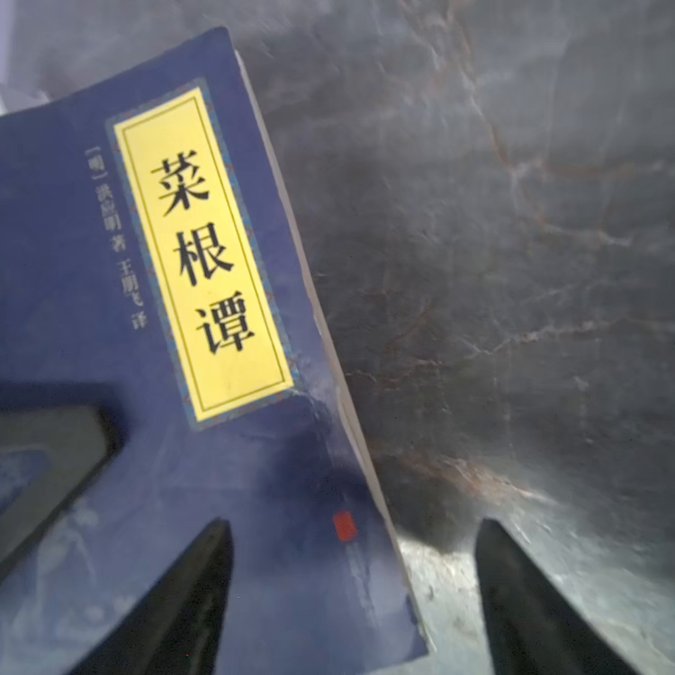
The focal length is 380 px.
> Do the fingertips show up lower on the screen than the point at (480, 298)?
Yes
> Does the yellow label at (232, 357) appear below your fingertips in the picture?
No
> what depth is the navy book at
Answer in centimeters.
11.8 cm
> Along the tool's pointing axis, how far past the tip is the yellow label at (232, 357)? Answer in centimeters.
3.4 cm
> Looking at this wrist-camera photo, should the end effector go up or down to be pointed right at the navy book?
Up
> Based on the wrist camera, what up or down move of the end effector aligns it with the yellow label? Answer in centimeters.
Up: 3.0 cm
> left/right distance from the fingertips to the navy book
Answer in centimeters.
Left: 8.4 cm
